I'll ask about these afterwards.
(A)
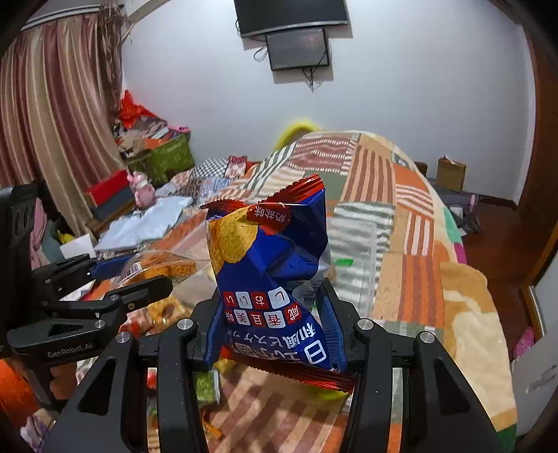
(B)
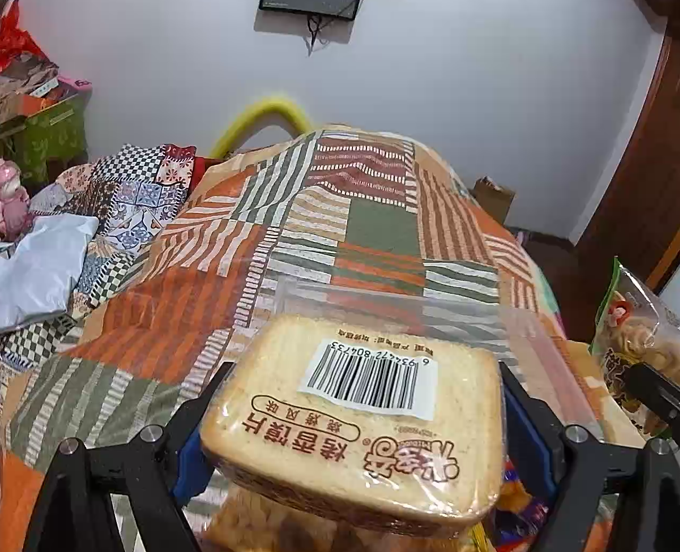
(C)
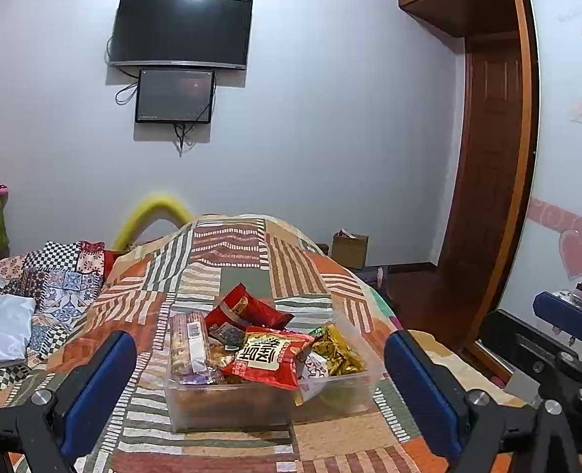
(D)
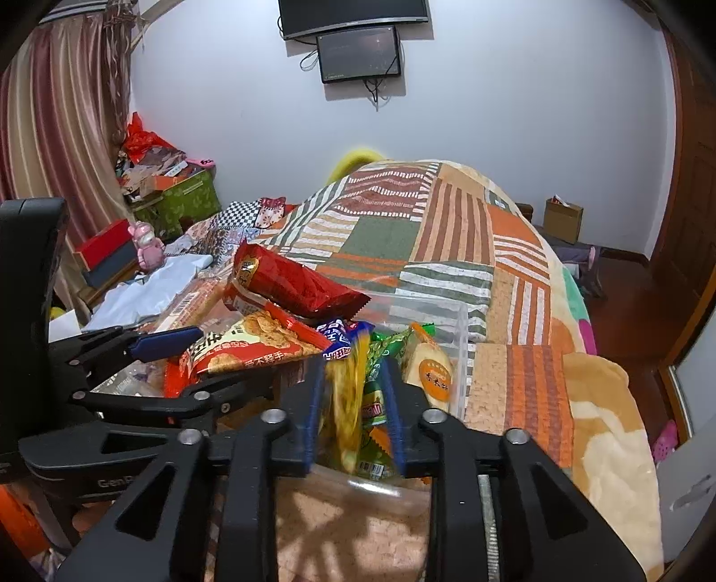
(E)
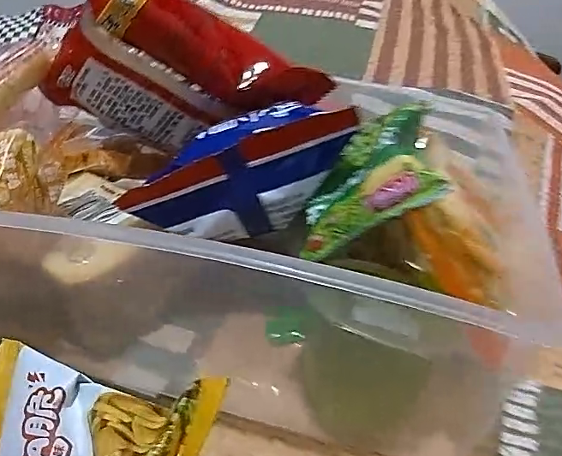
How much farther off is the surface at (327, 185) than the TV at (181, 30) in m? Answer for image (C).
approx. 0.647 m
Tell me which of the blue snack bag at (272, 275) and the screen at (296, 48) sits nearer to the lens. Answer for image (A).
the blue snack bag
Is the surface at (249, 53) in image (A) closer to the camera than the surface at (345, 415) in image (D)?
no
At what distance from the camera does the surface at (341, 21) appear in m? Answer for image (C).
approx. 1.558 m
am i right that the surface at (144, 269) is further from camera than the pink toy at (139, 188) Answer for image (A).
no
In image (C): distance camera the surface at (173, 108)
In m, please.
approx. 1.352 m
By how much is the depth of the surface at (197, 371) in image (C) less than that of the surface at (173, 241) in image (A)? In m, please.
0.159 m
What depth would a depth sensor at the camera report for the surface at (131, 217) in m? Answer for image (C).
approx. 1.504 m
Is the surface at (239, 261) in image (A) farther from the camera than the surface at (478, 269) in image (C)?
no
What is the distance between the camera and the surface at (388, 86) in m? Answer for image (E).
approx. 0.403 m
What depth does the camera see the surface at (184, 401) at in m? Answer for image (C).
approx. 0.268 m
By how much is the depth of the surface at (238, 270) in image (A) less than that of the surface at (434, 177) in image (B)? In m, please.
0.564 m
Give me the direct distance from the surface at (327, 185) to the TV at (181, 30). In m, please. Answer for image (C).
approx. 1.251 m
